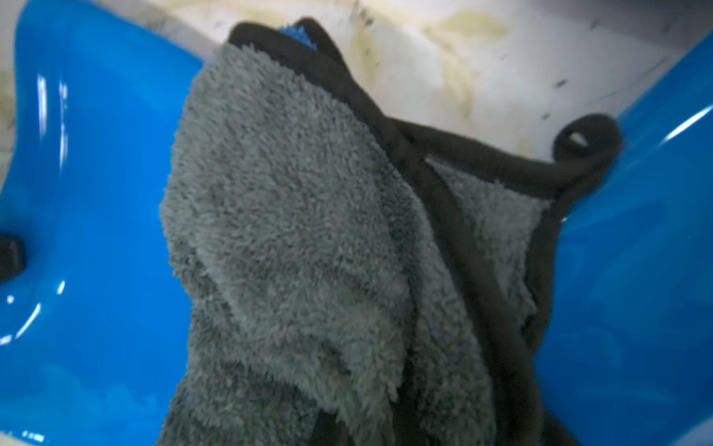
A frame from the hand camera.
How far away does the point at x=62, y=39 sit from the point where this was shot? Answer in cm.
About 11.4 centimetres.
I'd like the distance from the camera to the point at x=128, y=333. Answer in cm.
About 13.6 centimetres.
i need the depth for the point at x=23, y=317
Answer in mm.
About 137 millimetres.
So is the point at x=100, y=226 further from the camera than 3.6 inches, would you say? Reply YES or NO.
YES.
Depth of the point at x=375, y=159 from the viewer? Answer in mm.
About 86 millimetres.
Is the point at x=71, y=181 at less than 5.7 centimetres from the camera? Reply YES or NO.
NO.
